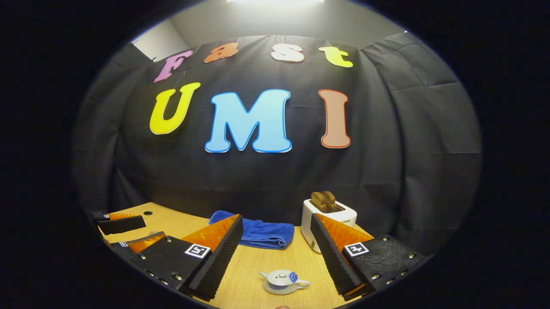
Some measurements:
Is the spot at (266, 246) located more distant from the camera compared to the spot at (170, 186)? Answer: no
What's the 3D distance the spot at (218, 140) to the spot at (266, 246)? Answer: approximately 18.5 in
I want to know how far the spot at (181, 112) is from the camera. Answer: approximately 18.8 in
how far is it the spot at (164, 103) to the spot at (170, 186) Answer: approximately 18.4 in
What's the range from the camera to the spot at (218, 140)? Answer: approximately 19.6 in
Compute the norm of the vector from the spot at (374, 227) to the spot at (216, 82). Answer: approximately 43.3 in
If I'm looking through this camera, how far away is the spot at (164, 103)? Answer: approximately 18.8 in
